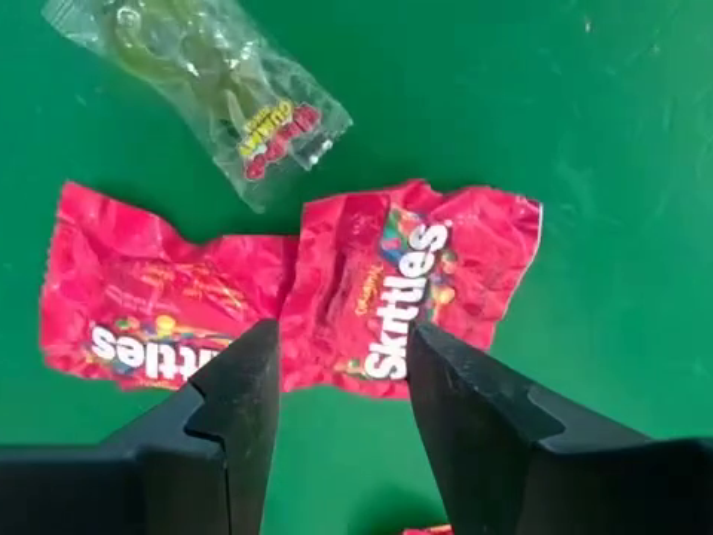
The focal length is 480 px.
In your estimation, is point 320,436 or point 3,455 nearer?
point 3,455

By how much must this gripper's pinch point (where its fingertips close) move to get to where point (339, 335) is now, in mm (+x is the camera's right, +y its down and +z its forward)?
(-5, 3, 41)

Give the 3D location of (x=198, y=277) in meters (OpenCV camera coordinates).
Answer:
(-0.048, 0.003, 0.143)

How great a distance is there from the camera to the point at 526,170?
0.15 metres

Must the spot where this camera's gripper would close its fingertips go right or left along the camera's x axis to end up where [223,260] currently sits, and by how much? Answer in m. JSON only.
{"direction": "left", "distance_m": 0.040}

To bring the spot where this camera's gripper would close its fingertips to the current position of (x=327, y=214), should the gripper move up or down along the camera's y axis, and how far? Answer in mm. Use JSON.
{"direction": "up", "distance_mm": 33}

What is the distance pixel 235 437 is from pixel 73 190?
0.365ft

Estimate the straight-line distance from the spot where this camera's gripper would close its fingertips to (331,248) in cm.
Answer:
4.2

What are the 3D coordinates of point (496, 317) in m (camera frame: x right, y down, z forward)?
(0.044, 0.016, 0.157)

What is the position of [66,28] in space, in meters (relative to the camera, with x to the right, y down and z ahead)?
(-0.079, -0.065, 0.123)

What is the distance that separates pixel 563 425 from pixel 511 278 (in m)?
0.09

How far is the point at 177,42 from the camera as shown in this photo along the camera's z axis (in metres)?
0.13

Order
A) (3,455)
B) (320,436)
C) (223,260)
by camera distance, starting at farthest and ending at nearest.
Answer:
(320,436), (223,260), (3,455)

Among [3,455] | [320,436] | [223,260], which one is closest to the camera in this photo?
[3,455]

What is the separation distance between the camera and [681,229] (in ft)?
0.54

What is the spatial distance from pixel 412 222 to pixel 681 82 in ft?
0.29

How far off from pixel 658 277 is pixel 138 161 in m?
0.17

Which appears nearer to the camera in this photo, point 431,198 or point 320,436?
point 431,198

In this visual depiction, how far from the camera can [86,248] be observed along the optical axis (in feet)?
0.46

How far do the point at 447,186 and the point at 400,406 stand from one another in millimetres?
82

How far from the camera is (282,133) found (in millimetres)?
139

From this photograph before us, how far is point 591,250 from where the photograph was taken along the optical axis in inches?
6.51

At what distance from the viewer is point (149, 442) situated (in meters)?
0.06

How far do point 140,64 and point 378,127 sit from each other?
6.9cm

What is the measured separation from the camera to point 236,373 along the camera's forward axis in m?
0.08

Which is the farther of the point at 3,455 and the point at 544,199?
the point at 544,199

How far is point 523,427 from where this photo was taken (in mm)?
64
